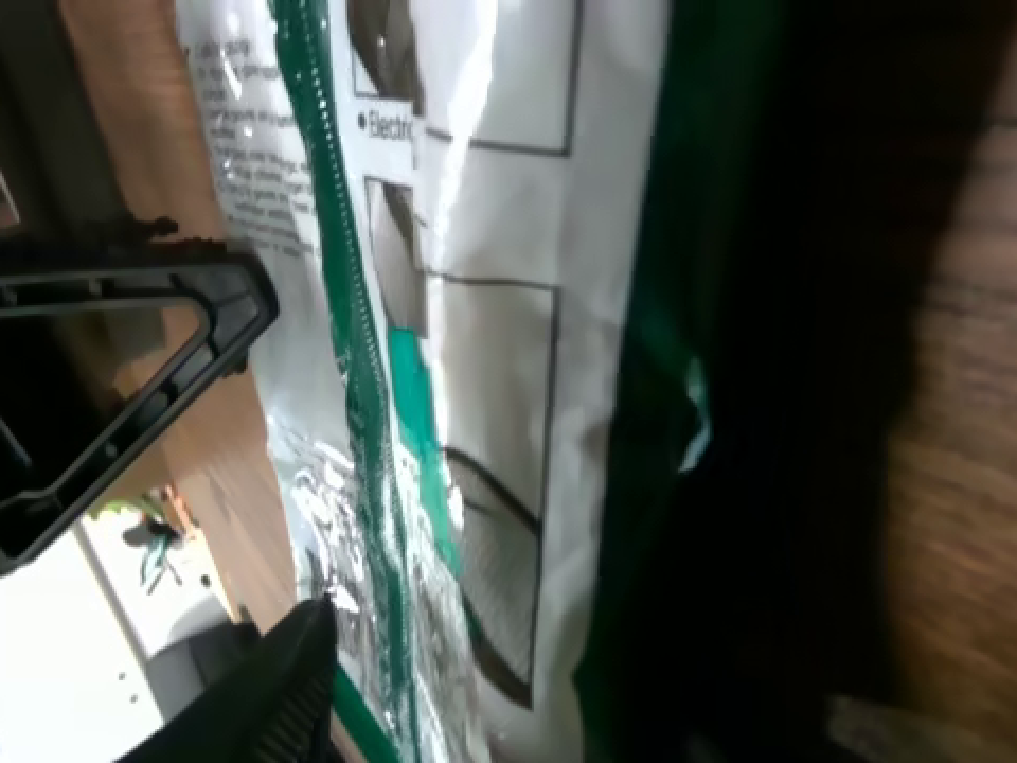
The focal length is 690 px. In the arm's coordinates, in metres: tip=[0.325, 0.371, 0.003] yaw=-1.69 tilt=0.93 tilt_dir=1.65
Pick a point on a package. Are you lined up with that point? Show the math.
Package: pixel (482, 361)
Where the gripper would land if it went straight down: (574, 568)
Gap right in the image ≈ 0.008 m, ignoring height (the point only appears left of the landing spot because of the viewpoint)
Gap up in the image ≈ 0.050 m
Image right, in the arm's axes = (cos(yaw), sin(yaw)) = (cos(-1.69), sin(-1.69)) = (-0.119, -0.993)
Image up, in the arm's axes = (-sin(yaw), cos(yaw)) = (0.993, -0.119)
Move = gap right × image right + gap up × image up = 0.008 × (-0.119, -0.993) + 0.050 × (0.993, -0.119) = (0.049, -0.014) m
Target = tip + move = (0.325, 0.371) + (0.049, -0.014) = (0.374, 0.357) m
Length of the move = √(0.049² + (-0.014)²) = 0.051 m
Lined up (within 0.02 m)? 0.051 ≥ 0.02, so no
